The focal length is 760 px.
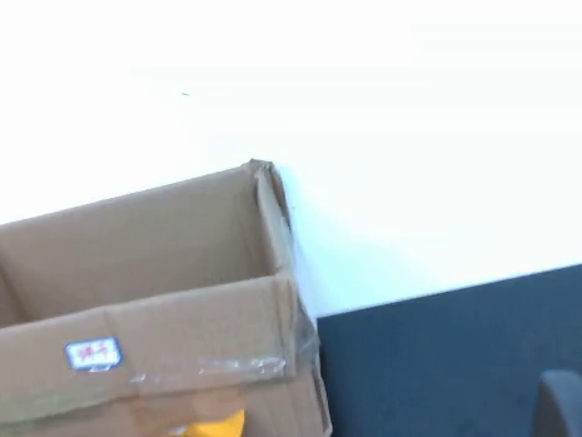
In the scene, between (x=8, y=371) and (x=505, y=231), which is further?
(x=505, y=231)

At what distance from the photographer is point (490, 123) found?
0.707 m

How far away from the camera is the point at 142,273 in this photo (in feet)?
2.389

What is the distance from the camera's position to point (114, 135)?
0.694 meters

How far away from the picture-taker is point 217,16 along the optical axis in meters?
0.643

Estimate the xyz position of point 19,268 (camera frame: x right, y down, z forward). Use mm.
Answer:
(-257, 47, 721)

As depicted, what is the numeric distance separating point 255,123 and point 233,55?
0.215 ft

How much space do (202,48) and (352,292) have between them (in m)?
0.300

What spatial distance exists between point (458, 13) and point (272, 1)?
0.523ft

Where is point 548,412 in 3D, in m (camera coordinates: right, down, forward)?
(0.037, 0.028, 0.109)

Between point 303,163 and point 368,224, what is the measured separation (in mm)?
97

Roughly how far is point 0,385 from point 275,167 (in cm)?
30.1

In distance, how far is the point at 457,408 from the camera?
0.657 metres

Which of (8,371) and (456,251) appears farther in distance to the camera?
(456,251)

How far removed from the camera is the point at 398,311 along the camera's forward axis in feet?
2.582

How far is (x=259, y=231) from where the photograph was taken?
27.90 inches

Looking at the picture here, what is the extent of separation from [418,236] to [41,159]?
0.372 meters

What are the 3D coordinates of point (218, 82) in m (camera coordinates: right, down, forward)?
(-0.064, -0.121, 0.671)

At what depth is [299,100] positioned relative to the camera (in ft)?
2.240

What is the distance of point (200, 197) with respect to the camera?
27.17 inches
